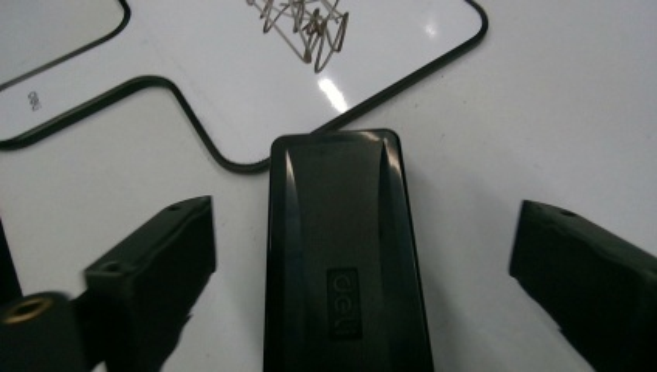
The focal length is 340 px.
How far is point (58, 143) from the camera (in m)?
0.17
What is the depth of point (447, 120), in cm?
15.9
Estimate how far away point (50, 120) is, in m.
0.17
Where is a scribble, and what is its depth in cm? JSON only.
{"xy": [315, 27], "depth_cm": 18.2}
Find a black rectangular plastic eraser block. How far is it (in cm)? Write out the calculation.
Pixel: (346, 321)
Edges: (268, 251), (414, 251)
Size in pixels = 414 − 268 = 146 px
Real size ≈ 4.7 cm
Distance = focal length × real size / size in pixels = 340 × 4.7 / 146 = 10.9 cm
